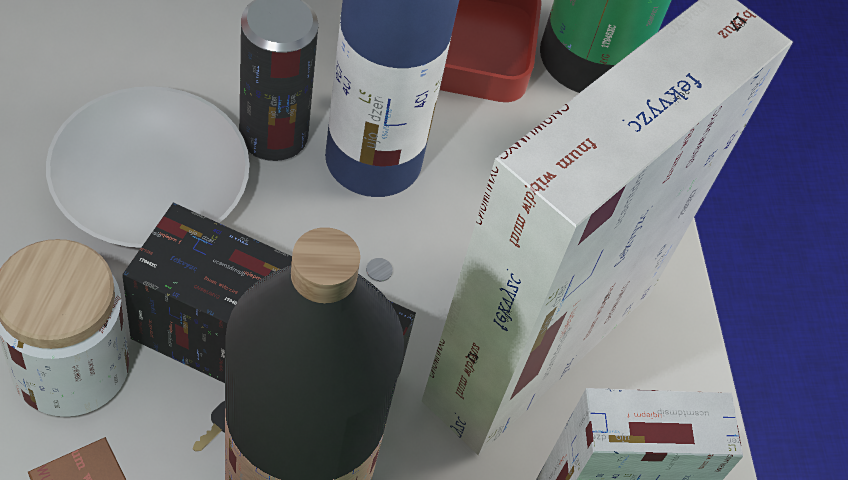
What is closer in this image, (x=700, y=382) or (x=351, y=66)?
(x=351, y=66)

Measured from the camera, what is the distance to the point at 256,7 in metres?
0.861

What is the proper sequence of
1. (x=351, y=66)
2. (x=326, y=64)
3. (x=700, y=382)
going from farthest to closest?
(x=326, y=64) → (x=700, y=382) → (x=351, y=66)

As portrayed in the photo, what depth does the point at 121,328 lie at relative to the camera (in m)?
0.788

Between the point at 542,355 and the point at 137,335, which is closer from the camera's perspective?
the point at 542,355

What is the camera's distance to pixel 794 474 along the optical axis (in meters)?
1.633

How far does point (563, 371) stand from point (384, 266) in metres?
0.152

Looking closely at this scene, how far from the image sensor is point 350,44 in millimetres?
830

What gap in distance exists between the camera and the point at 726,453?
69.7cm

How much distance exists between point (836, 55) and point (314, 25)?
4.678 ft

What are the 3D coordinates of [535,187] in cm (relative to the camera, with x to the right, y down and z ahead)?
(5.5, -2.6, 62.1)

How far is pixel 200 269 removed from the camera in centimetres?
79.6

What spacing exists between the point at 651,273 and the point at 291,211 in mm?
269

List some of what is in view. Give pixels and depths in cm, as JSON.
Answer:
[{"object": "box", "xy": [594, 213], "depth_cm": 62.2}, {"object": "bowl", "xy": [145, 162], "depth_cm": 93.6}]

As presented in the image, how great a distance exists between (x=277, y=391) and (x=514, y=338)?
0.180 metres

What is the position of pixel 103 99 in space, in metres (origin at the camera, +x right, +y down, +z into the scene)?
(-0.239, -0.105, 0.931)

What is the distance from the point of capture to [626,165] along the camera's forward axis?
0.637 meters

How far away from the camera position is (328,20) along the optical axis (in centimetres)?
104.2
